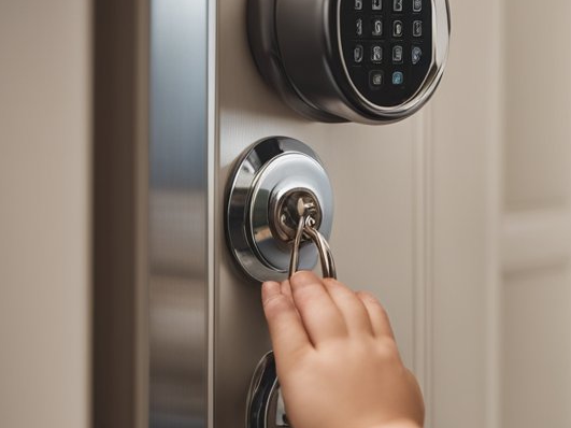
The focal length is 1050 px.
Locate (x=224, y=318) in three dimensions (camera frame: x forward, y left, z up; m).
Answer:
(0.50, 0.03, -0.05)

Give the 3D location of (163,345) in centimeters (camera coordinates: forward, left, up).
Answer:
(49, 6, -6)

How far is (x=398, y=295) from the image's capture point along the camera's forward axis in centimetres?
60

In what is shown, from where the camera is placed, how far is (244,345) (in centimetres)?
51

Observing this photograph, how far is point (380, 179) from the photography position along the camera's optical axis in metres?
0.59

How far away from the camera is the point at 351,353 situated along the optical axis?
1.59 ft

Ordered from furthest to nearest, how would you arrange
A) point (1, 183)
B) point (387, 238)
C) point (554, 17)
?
point (554, 17), point (387, 238), point (1, 183)

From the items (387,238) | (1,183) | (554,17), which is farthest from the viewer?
(554,17)

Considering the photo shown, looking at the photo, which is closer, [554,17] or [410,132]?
[410,132]

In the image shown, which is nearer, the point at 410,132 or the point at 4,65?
the point at 4,65

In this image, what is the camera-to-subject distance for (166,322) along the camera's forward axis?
495mm

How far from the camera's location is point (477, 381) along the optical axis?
0.68m

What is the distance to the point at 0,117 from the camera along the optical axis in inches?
18.2

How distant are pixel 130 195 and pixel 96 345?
0.08m

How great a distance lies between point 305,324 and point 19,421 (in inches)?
5.4

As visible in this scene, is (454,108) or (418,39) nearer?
(418,39)

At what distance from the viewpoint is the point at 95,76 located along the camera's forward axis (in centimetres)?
52

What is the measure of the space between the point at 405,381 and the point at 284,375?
0.06 metres

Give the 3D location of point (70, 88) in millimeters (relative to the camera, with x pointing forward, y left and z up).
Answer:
(488, 98, 57)

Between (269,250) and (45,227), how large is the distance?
11 cm

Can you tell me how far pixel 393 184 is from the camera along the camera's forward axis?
23.6 inches

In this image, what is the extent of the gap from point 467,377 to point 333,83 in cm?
26

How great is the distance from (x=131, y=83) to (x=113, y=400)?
0.51ft
